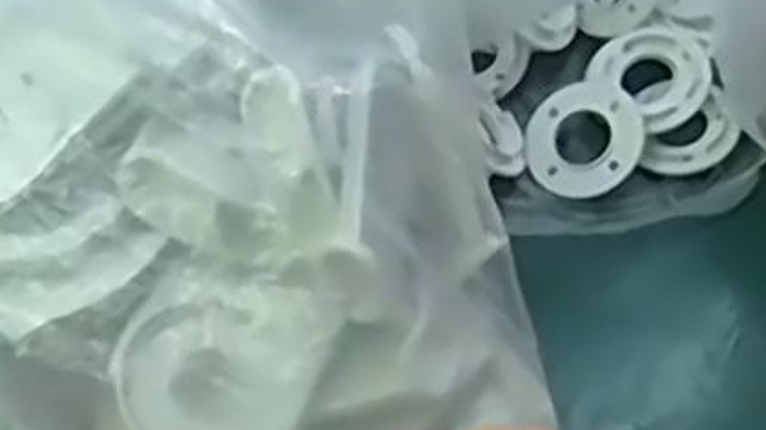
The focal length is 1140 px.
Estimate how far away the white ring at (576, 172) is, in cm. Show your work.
Endpoints: (525, 139), (645, 139)
Real span ≈ 4.5 cm
Span in the image = 645 - 525 = 120 px
Distance = focal length × real span / span in the image = 1140 × 4.5 / 120 = 42.8 cm
